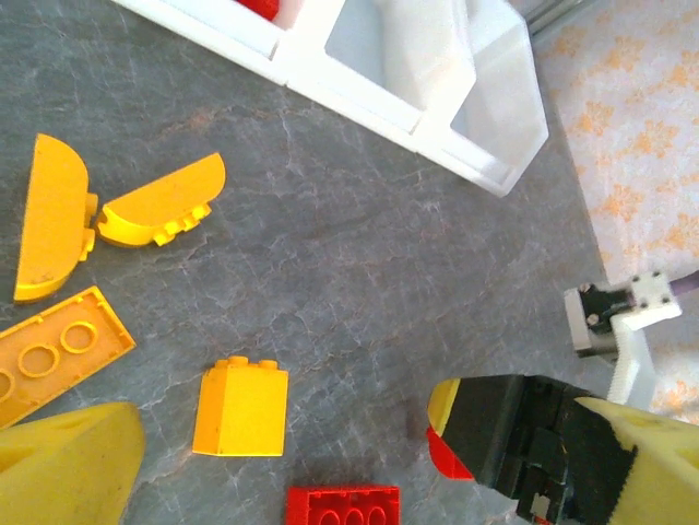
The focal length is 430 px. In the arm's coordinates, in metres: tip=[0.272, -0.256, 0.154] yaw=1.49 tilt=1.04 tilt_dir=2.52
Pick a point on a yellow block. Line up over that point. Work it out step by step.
Yellow block: at (241, 415)
Going straight down, the gripper lands at: (148, 429)
Offset right in the image ~ 0.030 m
Offset up in the image ~ 0.005 m
Image right, in the arm's axes = (cos(yaw), sin(yaw)) = (cos(1.49), sin(1.49)) = (0.081, 0.997)
Image up, in the arm's axes = (-sin(yaw), cos(yaw)) = (-0.997, 0.081)
Move = offset right * image right + offset up * image up = 0.030 * (0.081, 0.997) + 0.005 * (-0.997, 0.081) = (-0.003, 0.030) m
Goal = tip + move = (0.272, -0.256) + (-0.003, 0.030) = (0.269, -0.226) m
Length of the move = sqrt((-0.003)**2 + 0.030**2) = 0.030 m
Lined up before the move (within 0.02 m)? 0.030 >= 0.02, so no
